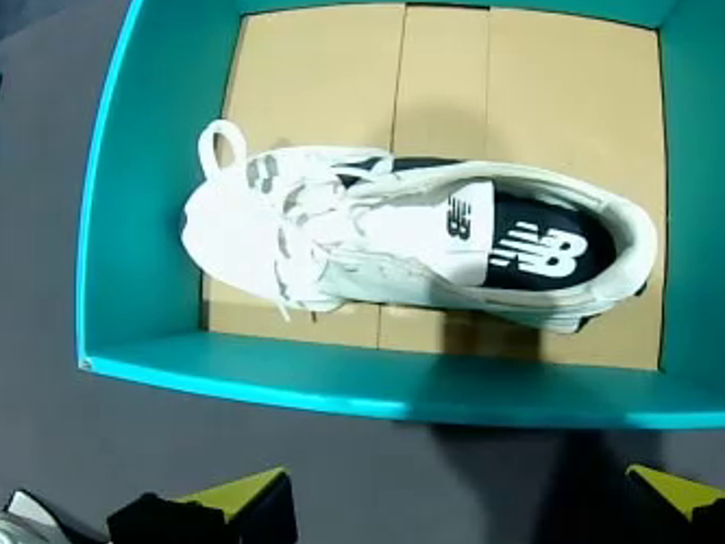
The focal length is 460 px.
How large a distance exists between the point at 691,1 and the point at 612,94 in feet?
0.34

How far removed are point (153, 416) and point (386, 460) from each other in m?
0.21

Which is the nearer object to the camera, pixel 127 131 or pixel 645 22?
pixel 127 131

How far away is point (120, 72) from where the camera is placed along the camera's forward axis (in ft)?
0.75

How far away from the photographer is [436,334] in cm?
31.7

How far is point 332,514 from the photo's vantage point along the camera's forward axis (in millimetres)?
328

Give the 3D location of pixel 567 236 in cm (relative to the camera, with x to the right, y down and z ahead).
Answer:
(12.1, -2.3, 25.7)

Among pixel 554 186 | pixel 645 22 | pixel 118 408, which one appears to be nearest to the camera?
pixel 554 186

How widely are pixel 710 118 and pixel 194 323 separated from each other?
0.40 metres

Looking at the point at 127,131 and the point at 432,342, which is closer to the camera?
the point at 127,131

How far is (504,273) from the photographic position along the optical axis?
0.26 m

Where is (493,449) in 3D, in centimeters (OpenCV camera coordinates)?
(9.2, 12.9, 30.7)

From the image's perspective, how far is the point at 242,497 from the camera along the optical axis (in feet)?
0.29

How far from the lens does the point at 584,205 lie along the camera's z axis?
8.96 inches

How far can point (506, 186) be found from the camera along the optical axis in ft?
0.80

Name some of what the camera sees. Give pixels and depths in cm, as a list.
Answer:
- white shoe [406, 238]: 23.0 cm

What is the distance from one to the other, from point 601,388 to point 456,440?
0.13m

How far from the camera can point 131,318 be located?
0.27 m
